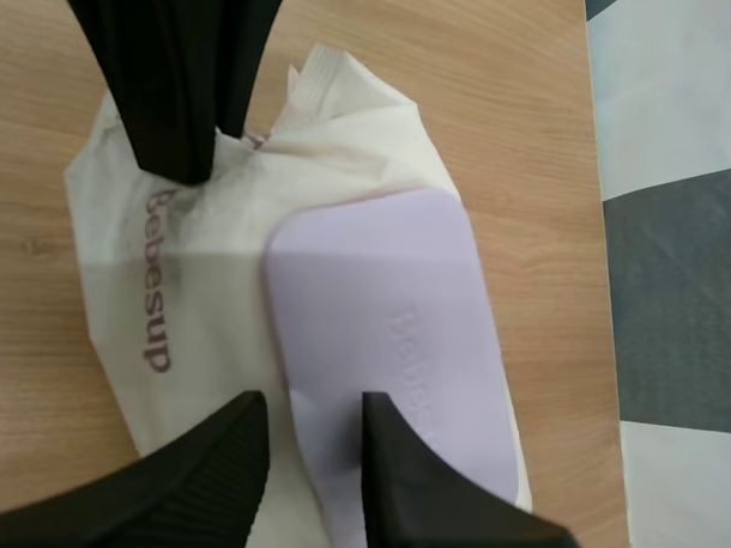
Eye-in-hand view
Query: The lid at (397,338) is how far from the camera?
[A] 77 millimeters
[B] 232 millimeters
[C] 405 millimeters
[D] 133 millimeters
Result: [D]
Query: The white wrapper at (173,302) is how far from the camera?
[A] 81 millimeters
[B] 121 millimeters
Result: [B]
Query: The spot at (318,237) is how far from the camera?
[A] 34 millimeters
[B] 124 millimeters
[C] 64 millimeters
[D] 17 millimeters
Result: [B]
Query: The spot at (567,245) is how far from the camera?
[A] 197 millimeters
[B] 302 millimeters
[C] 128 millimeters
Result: [B]
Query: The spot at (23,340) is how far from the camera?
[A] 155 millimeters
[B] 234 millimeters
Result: [A]
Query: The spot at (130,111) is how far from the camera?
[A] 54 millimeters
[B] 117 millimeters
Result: [B]
